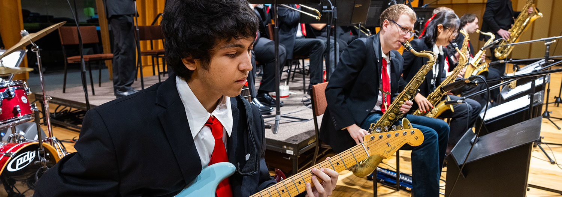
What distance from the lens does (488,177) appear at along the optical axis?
2.25 meters

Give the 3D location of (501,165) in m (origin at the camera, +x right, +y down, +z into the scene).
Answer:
(1.32, 0.40, 2.17)

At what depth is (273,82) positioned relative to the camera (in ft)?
13.0

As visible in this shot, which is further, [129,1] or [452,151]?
[129,1]

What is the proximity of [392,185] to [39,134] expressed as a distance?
259 centimetres

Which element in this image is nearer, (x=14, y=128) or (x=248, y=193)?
(x=248, y=193)

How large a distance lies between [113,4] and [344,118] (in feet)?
10.0

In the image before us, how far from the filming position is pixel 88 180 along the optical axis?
99 cm

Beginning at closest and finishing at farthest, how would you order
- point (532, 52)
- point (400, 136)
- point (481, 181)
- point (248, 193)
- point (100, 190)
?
point (100, 190), point (248, 193), point (400, 136), point (481, 181), point (532, 52)

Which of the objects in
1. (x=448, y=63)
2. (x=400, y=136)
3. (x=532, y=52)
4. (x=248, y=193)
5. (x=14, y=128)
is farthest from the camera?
(x=532, y=52)

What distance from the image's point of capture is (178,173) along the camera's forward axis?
1.10 metres

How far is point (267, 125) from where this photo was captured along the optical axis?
3311 mm

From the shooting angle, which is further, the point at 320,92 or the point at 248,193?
the point at 320,92

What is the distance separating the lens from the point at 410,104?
250 cm

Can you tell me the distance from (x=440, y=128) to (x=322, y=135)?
83 cm

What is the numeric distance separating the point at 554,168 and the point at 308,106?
96.0 inches

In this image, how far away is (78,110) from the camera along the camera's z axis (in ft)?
16.0

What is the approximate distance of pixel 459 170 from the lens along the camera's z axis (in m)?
2.34

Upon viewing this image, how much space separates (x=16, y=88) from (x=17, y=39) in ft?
12.7

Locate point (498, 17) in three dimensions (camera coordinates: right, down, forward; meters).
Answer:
(3.49, -1.31, 5.84)

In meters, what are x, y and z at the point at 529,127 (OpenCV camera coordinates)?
(1.51, 0.18, 2.21)

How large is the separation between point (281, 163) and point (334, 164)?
1.75 meters

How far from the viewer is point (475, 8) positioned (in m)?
10.8
